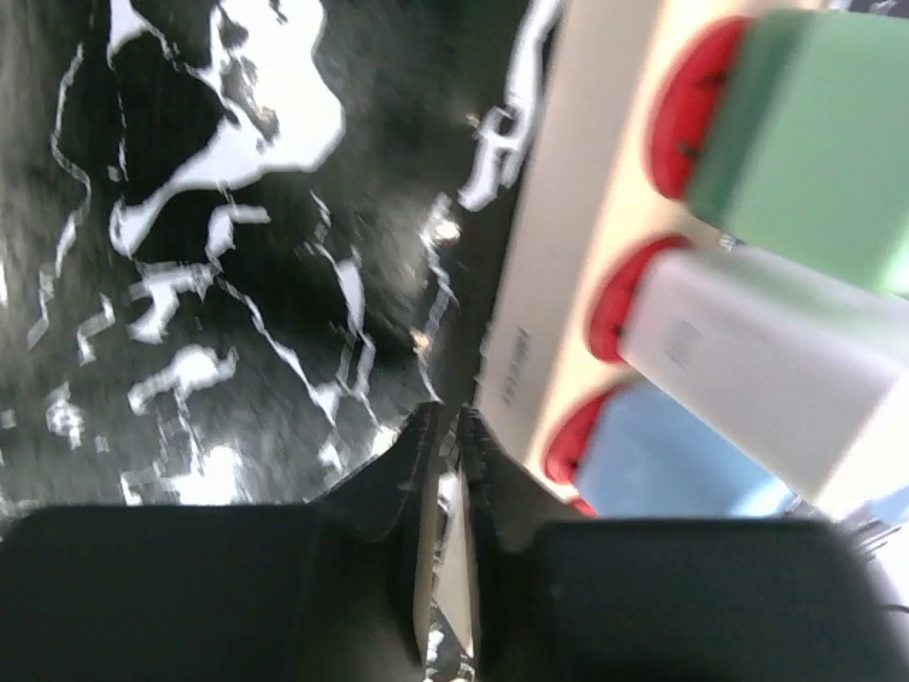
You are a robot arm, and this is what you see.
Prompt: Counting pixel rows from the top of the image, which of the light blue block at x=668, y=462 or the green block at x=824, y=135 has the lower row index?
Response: the green block

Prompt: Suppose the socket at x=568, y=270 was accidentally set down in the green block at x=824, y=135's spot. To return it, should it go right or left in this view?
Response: left

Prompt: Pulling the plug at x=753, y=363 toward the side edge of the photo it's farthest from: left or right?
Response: left

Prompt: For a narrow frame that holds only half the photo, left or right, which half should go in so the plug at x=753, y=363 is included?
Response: right

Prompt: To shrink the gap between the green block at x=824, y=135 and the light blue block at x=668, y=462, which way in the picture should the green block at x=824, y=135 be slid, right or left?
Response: left

